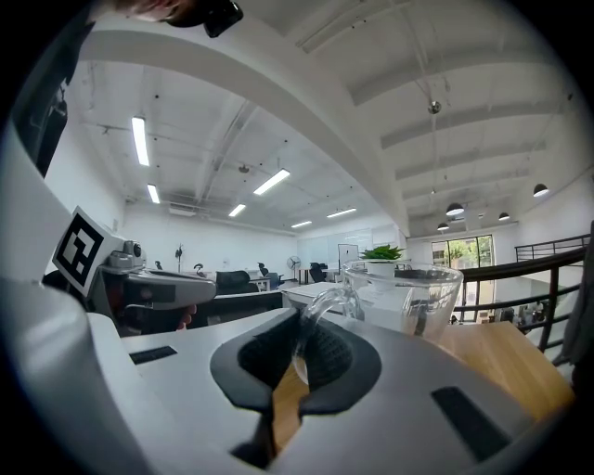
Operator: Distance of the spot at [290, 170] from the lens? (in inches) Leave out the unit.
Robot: 155.2
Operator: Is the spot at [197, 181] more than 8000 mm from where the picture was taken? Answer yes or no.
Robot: No.
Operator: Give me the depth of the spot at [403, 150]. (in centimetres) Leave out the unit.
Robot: 280.6
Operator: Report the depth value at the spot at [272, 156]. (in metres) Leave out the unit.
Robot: 3.293
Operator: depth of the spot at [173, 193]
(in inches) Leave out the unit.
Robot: 151.3
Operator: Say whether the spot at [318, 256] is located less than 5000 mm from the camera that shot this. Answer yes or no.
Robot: No.
